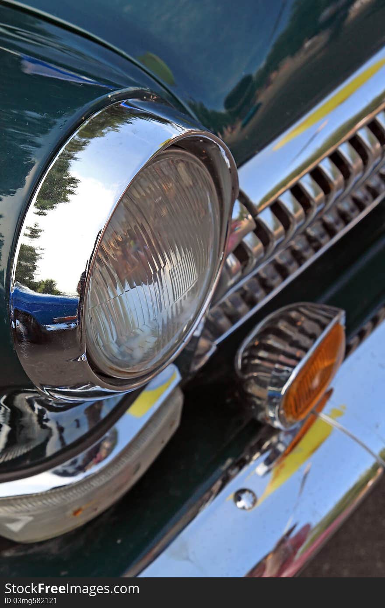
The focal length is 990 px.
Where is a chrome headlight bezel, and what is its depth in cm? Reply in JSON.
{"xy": [112, 175], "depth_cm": 58.4}
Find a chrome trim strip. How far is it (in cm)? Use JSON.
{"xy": [283, 281], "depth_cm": 87.5}
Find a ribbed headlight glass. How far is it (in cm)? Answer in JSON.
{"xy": [152, 267], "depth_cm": 64.3}
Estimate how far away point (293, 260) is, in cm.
88.5
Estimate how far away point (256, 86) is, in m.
0.779
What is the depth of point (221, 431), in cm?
85.8
